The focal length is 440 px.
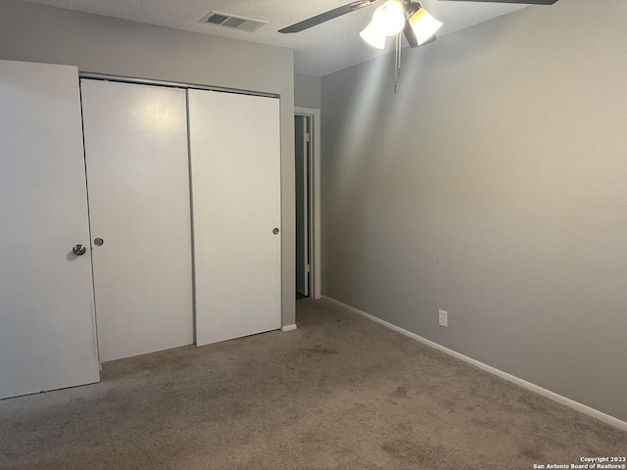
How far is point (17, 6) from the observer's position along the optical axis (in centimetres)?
256

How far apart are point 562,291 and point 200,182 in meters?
2.52

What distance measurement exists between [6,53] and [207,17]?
46.9 inches

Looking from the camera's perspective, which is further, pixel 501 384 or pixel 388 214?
pixel 388 214

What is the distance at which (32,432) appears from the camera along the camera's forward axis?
2311 mm

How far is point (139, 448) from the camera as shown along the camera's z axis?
2.17 metres

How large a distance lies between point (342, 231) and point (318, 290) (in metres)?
0.78

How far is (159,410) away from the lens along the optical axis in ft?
8.27

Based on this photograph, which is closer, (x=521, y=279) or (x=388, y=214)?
(x=521, y=279)

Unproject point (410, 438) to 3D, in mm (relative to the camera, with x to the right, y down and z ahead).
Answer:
(501, 1046, 2242)

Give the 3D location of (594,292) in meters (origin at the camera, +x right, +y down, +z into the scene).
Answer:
(1.54, 0.32, 2.40)

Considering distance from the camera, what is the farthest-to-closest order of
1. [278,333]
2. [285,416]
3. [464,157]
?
[278,333], [464,157], [285,416]

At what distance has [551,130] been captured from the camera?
99.3 inches

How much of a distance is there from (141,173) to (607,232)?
292 centimetres

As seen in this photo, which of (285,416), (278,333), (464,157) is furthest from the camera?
(278,333)

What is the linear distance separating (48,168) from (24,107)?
37 centimetres

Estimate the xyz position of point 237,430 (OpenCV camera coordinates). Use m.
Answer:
(-0.40, 1.04, 2.32)

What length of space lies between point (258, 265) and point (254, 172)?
2.50ft

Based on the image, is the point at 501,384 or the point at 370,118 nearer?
the point at 501,384

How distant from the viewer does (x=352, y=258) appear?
4238 millimetres

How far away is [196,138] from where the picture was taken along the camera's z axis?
3227 mm

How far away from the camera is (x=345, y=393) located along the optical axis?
2.70 m

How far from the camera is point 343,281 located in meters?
4.40
